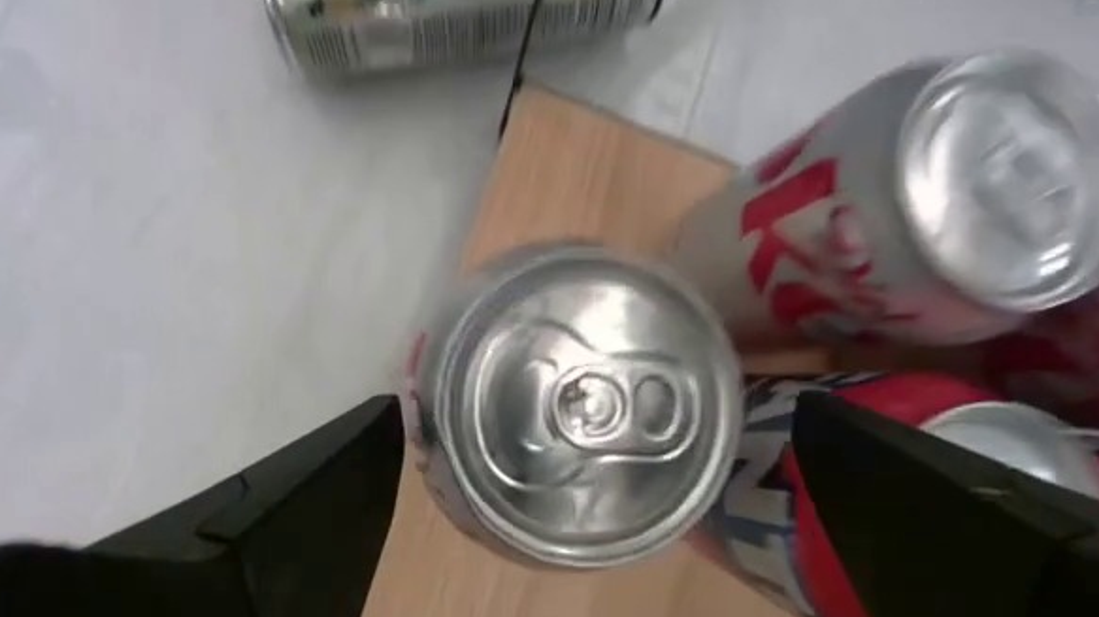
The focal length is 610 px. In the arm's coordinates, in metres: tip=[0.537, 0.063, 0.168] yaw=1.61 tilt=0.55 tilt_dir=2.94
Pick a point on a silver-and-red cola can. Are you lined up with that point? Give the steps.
Silver-and-red cola can: pixel (922, 225)
Spot straight below the gripper: (596, 434)
Gap right in the image ≈ 0.068 m
Gap up in the image ≈ 0.042 m
Image right, in the arm's axes = (cos(yaw), sin(yaw)) = (cos(1.61), sin(1.61)) = (-0.039, 0.999)
Image up, in the arm's axes = (-sin(yaw), cos(yaw)) = (-0.999, -0.039)
Move = gap right × image right + gap up × image up = 0.068 × (-0.039, 0.999) + 0.042 × (-0.999, -0.039) = (-0.045, 0.066) m
New position = tip + move = (0.537, 0.063) + (-0.045, 0.066) = (0.492, 0.129) m
Distance to move = √((-0.045)² + 0.066²) = 0.080 m
Lined up (within 0.02 m)? 0.080 ≥ 0.02, so no
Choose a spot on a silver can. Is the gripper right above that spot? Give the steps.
Silver can: pixel (574, 393)
Spot straight below the gripper: (596, 434)
Gap right in the image ≈ -0.006 m
Gap up in the image ≈ 0.007 m
Image right, in the arm's axes = (cos(yaw), sin(yaw)) = (cos(1.61), sin(1.61)) = (-0.039, 0.999)
Image up, in the arm's axes = (-sin(yaw), cos(yaw)) = (-0.999, -0.039)
Move = gap right × image right + gap up × image up = -0.006 × (-0.039, 0.999) + 0.007 × (-0.999, -0.039) = (-0.007, -0.006) m
New position = tip + move = (0.537, 0.063) + (-0.007, -0.006) = (0.530, 0.057) m
Distance to move = √((-0.007)² + (-0.006)²) = 0.009 m
Lined up (within 0.02 m)? 0.009 < 0.02, so yes
